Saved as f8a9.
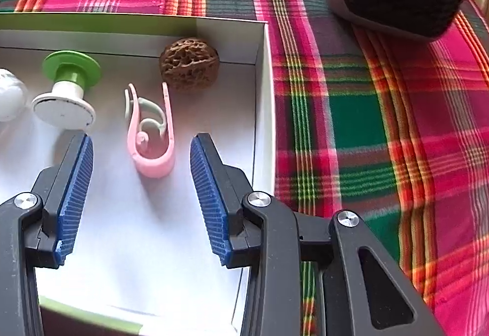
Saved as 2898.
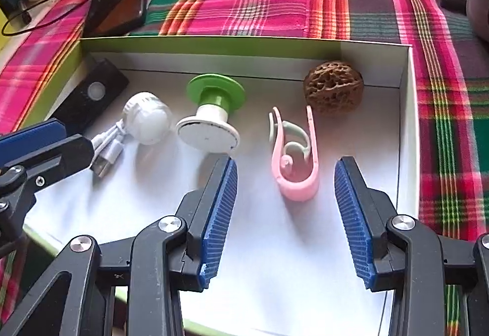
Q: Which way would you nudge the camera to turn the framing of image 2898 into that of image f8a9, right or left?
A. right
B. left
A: A
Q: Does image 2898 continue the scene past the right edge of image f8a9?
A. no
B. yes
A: A
